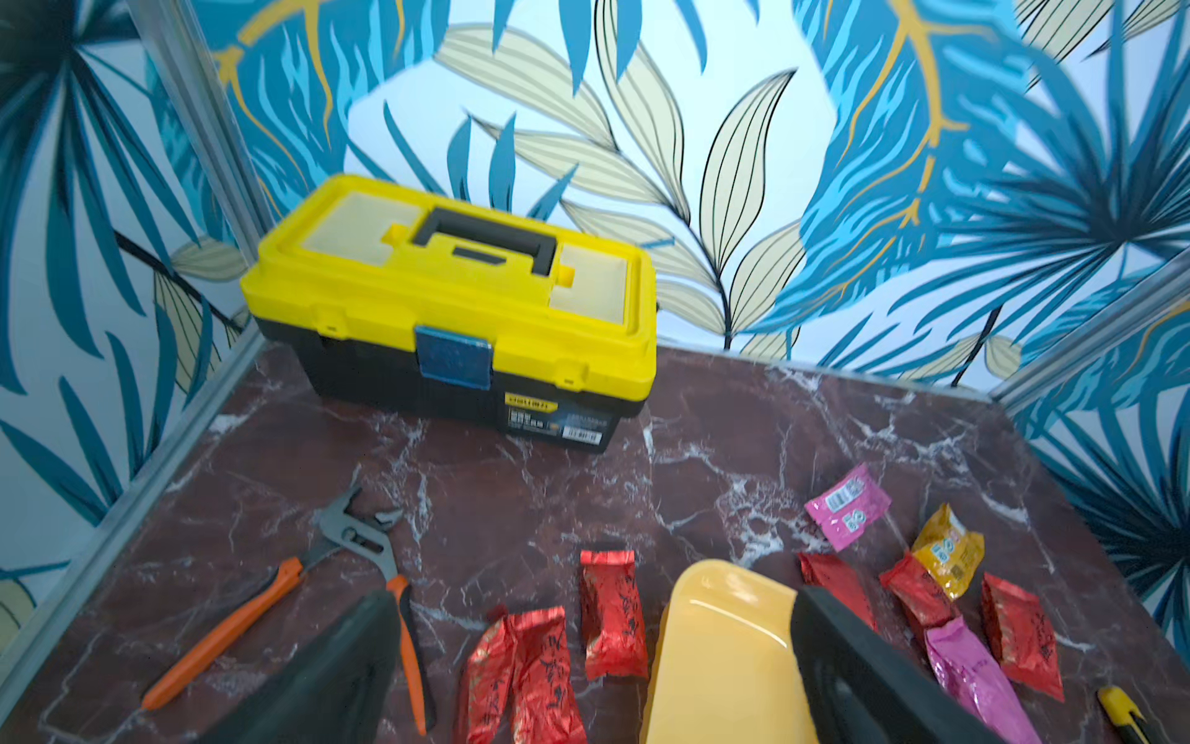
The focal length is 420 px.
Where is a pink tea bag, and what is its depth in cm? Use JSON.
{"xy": [853, 502], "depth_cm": 44.2}
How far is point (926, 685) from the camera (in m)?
0.065
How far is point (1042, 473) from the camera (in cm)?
56.7
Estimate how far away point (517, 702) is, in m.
0.294
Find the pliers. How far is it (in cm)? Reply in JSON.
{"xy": [349, 533], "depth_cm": 33.6}
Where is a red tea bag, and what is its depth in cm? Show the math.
Pixel: (613, 618)
Edges: (582, 617), (642, 612)
Size in pixels = √((642 - 582)² + (617 - 612)²) = 60 px
Real size ≈ 4.9 cm
Distance from the camera = focal length × real size / size in pixels = 420 × 4.9 / 60 = 34.3 cm
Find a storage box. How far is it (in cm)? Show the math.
Pixel: (440, 305)
Edges: (253, 266), (655, 356)
Size in pixels = √((655 - 253)² + (356 - 266)²) = 412 px
Real size ≈ 31.7 cm
Distance from the camera = focal length × real size / size in pixels = 420 × 31.7 / 412 = 32.3 cm
